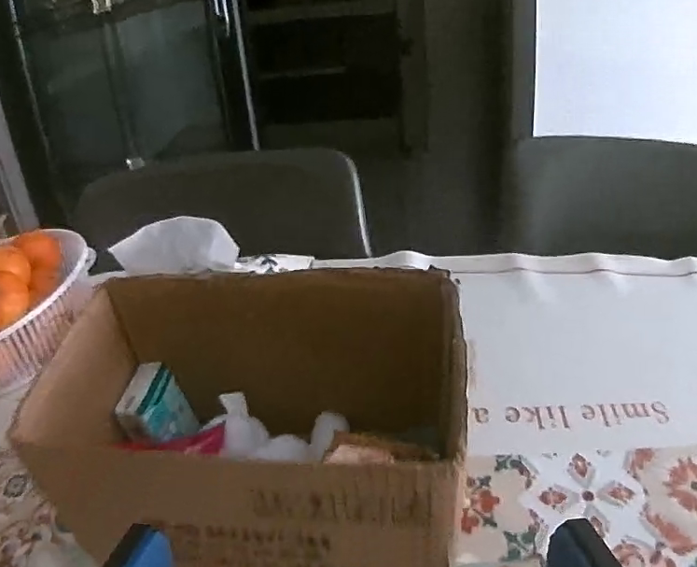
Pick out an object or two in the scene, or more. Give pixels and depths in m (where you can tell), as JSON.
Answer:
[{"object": "tan biscuit packet", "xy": [372, 451]}, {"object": "open cardboard box", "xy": [274, 517], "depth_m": 0.254}, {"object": "teal-and-white carton", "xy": [158, 408], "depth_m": 0.377}]

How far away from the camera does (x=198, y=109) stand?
153.1 centimetres

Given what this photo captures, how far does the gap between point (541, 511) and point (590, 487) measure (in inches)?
1.78

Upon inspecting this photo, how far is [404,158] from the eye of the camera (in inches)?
67.88

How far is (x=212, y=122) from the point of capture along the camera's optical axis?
5.082ft

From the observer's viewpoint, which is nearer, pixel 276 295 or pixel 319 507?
pixel 319 507

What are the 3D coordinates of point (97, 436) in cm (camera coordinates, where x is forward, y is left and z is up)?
(34.4, 16.7, -9.6)

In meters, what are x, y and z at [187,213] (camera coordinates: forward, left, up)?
(0.687, 0.197, 0.089)

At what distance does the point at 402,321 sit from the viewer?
36.1 centimetres

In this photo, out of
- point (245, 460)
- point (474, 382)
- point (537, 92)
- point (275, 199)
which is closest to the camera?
point (245, 460)

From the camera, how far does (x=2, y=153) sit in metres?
1.523

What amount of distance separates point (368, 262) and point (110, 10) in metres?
1.232

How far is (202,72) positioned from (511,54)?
801 millimetres

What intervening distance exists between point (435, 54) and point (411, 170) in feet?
1.214

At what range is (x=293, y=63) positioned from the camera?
157.5 centimetres

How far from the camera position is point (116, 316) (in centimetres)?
38.3

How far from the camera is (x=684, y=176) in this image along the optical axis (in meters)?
0.675

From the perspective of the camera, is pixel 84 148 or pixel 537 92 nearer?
pixel 537 92
